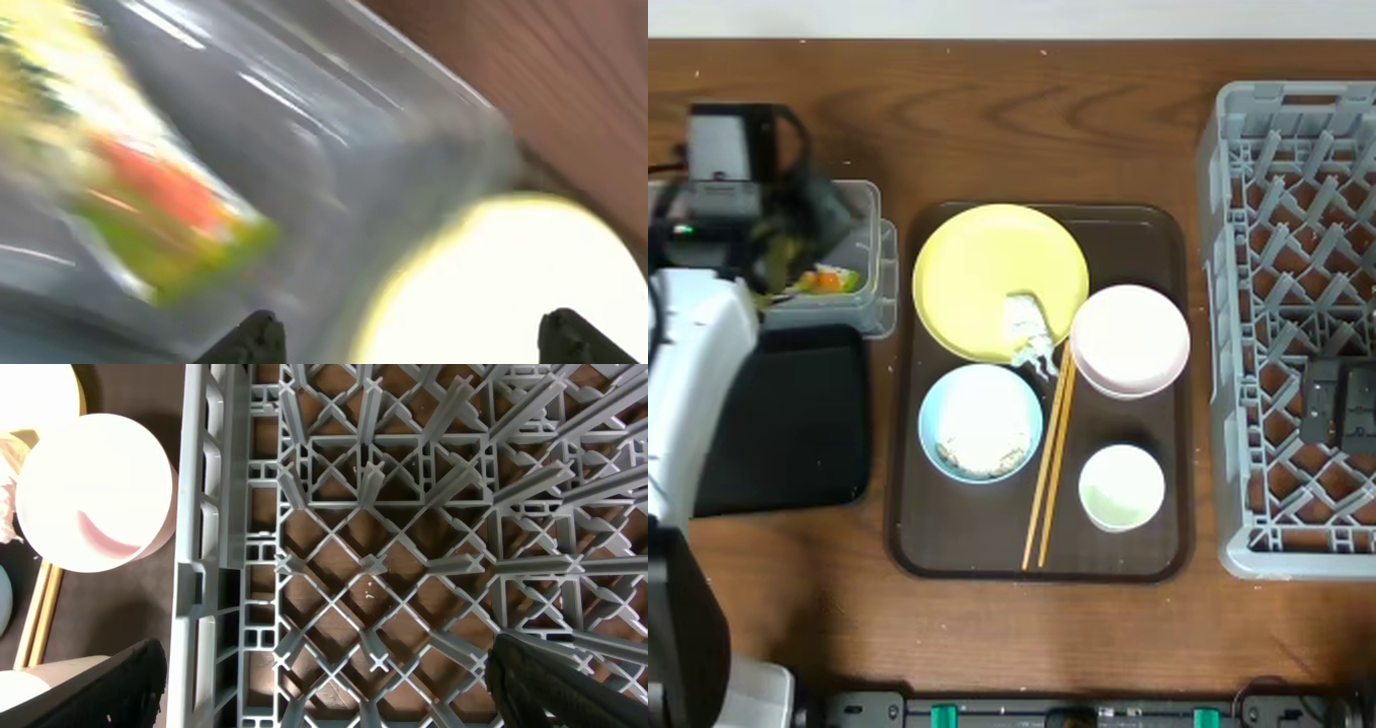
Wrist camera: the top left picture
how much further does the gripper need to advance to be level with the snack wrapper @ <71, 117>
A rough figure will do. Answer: 11 centimeters.
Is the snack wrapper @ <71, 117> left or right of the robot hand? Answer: Left.
